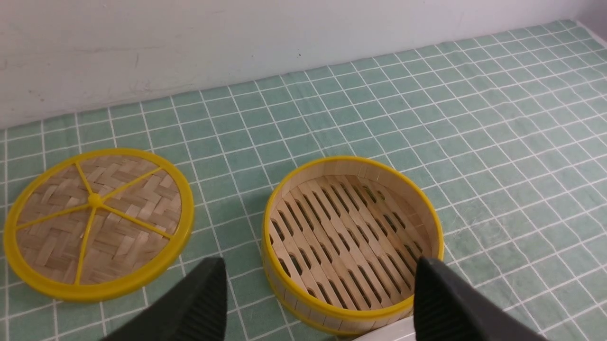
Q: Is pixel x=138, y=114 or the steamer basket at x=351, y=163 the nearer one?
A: steamer basket at x=351, y=163
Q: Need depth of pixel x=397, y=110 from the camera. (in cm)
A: 76.8
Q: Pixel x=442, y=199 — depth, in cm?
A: 65.0
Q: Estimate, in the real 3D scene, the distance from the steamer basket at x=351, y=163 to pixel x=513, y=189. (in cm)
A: 28.3
